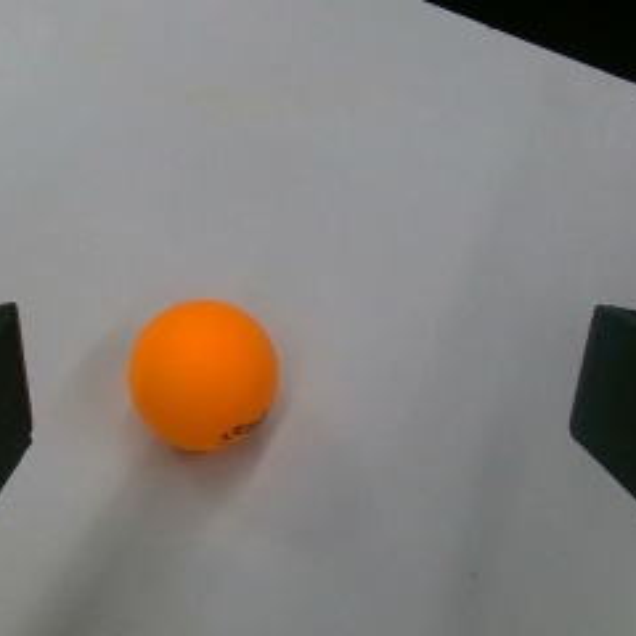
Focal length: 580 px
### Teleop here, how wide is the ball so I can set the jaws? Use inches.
1.5 in

